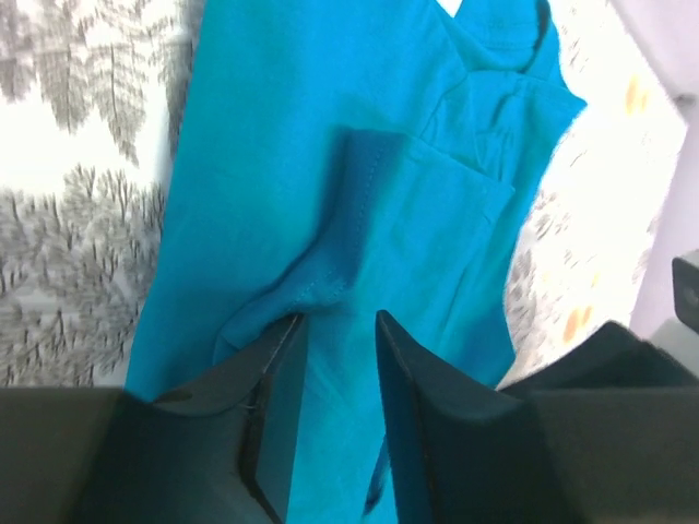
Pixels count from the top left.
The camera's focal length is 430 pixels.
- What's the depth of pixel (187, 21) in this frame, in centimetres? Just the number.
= 10.7
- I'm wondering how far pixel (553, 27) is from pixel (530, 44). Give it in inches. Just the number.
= 0.8
